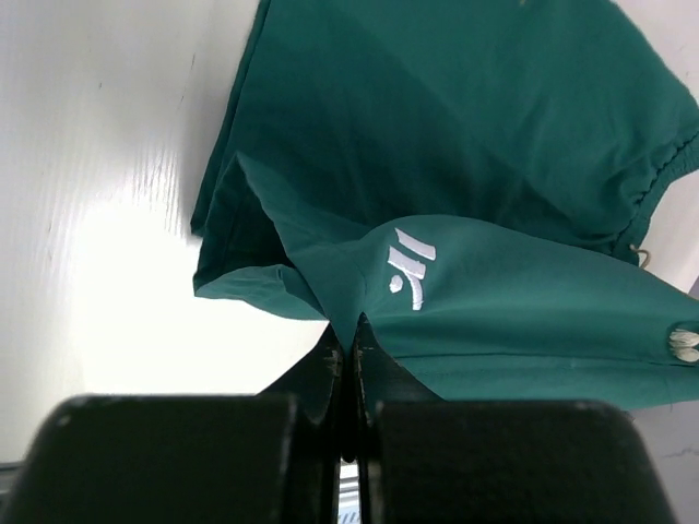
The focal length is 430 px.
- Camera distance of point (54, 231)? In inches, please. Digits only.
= 10.8
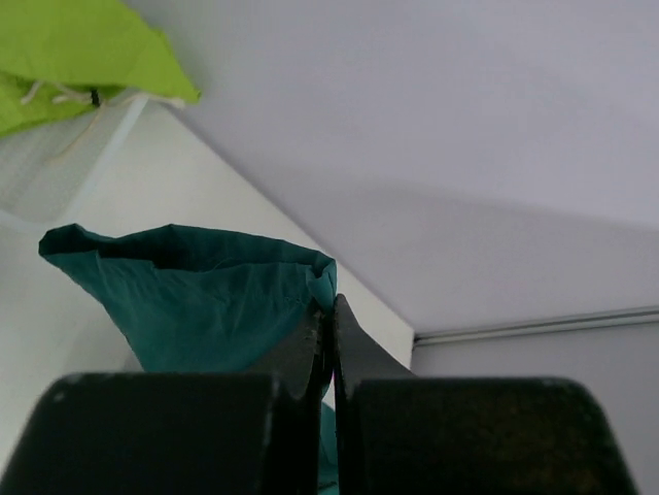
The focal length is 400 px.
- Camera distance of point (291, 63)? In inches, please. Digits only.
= 21.3
